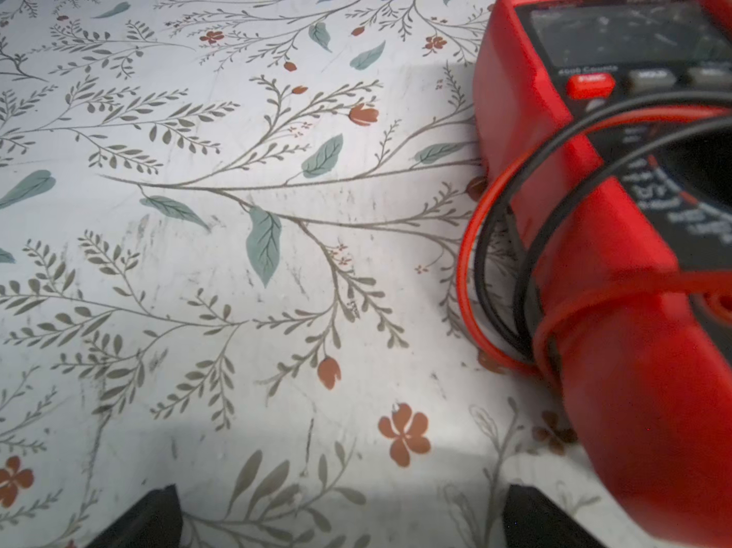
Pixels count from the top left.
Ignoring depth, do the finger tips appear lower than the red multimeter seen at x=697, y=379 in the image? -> yes
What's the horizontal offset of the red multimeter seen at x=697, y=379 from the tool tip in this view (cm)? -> 6.0 cm right
